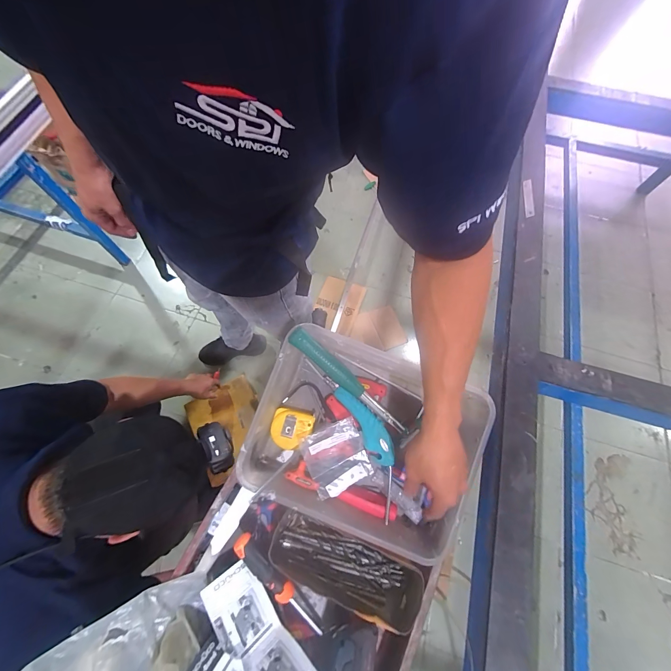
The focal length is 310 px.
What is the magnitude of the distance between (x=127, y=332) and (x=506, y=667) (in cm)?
155.2

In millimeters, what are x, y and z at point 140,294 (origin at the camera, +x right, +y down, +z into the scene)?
(-896, -187, 1409)

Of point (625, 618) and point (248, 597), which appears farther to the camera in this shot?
point (625, 618)

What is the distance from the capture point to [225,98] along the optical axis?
0.17 m

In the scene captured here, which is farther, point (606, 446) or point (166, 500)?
point (606, 446)

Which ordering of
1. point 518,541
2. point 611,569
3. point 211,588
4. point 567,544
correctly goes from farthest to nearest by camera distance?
1. point 611,569
2. point 567,544
3. point 211,588
4. point 518,541

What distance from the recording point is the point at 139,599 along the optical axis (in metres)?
0.42

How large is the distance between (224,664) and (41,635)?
0.974ft

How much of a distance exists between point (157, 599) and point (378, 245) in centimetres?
144.1

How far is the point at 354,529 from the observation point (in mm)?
470

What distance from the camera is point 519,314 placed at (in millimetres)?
515

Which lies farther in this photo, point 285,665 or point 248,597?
point 248,597

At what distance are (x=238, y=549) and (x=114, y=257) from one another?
148.6 cm

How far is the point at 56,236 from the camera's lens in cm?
146.7

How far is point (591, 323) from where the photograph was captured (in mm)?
1508

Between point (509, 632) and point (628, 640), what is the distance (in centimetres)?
118.8

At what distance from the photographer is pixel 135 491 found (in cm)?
44.8

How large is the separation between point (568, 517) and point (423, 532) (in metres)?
0.79

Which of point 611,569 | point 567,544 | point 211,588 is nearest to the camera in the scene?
point 211,588

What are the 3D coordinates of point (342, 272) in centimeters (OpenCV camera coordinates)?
(3.7, -30.8, 151.1)

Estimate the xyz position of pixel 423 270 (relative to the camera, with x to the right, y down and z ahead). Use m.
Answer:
(0.101, -0.074, 0.351)

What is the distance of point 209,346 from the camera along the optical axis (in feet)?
4.09

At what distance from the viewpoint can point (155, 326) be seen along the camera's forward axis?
1361mm
